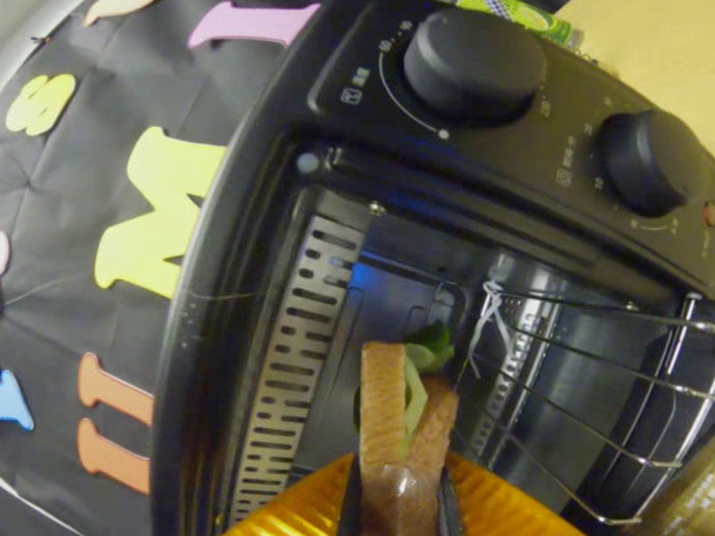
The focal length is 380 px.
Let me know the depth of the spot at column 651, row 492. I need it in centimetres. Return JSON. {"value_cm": 9.8}
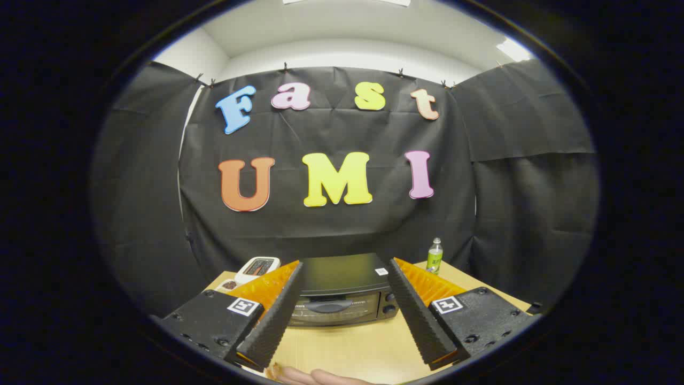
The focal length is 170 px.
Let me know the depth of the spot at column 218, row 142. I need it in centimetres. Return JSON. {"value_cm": 72.2}
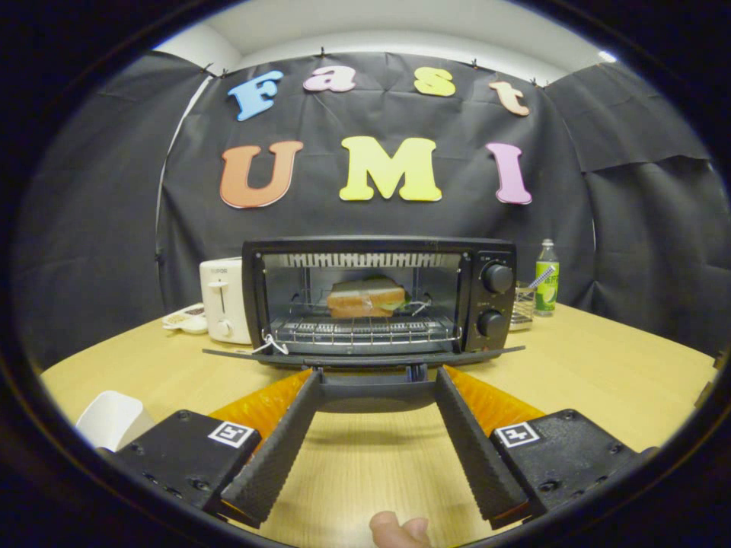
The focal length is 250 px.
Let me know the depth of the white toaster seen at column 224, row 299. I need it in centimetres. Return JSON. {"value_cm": 36.7}
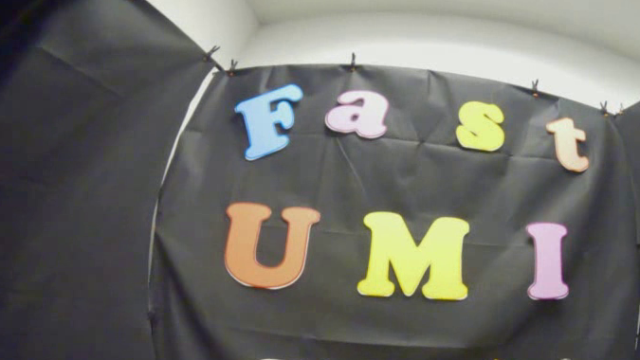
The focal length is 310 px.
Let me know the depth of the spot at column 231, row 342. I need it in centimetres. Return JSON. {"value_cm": 80.4}
